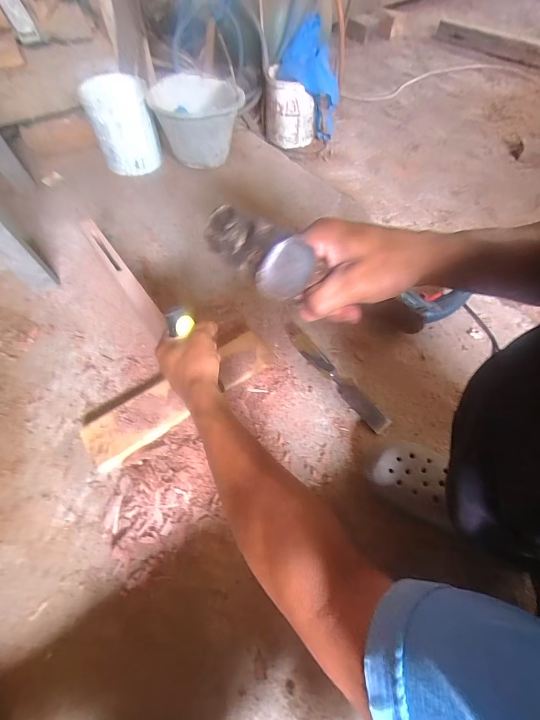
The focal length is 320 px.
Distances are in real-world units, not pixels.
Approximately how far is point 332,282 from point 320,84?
45.63 inches

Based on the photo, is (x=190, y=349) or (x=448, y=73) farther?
(x=448, y=73)

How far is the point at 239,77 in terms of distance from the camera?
4.286 feet

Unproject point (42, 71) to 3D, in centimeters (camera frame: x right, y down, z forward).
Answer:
(-61.9, -78.3, 87.8)

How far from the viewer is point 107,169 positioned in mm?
1005

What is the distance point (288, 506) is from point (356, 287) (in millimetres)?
167

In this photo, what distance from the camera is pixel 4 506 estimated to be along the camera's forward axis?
1.726 ft

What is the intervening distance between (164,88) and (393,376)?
1.038m

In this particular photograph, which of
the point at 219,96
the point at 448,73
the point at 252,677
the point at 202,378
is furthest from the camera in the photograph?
the point at 448,73

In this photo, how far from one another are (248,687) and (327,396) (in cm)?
43.3

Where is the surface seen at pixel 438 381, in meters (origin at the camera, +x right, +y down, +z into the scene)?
(0.338, 0.043, 0.648)

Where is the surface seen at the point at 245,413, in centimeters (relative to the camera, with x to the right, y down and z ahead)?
(-4.6, 9.9, 60.1)

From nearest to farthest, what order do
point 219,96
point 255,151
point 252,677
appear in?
point 252,677, point 219,96, point 255,151

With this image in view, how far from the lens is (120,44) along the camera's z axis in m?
0.946

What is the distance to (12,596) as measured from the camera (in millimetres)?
467

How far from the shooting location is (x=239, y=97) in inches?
36.55

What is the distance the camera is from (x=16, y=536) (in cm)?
50.5

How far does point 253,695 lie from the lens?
0.415 m

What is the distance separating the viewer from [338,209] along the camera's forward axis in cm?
93.3

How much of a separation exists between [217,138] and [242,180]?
13.4 cm

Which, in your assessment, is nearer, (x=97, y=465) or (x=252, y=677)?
(x=252, y=677)

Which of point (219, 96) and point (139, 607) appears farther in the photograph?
point (219, 96)

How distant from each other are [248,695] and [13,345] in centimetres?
73.6
